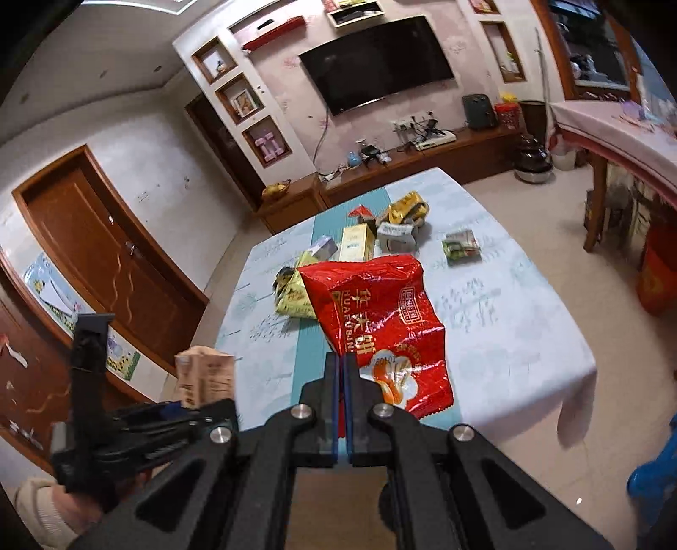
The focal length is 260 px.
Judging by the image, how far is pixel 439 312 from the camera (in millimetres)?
345

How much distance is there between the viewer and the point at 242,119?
5.372 feet

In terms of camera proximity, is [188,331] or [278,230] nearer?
[278,230]

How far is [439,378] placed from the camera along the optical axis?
132 millimetres

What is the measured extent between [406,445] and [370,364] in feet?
0.223

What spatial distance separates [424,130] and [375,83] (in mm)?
532

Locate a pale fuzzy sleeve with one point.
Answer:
(40,505)

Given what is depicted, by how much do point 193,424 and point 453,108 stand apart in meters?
2.440

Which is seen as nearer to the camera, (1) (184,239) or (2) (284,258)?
(2) (284,258)

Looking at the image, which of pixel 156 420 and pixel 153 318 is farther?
pixel 153 318

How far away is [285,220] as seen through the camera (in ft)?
6.025

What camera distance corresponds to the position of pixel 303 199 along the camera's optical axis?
1730 mm

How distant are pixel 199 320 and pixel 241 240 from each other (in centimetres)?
122.2

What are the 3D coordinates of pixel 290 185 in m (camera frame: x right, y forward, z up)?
(-0.396, 1.961, 0.866)

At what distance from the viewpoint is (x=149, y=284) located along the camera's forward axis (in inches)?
74.15

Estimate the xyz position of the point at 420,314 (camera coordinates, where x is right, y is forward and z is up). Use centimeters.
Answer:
(4.7, 14.4, -1.3)

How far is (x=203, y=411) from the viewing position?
0.174 metres

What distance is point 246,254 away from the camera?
269.0 cm
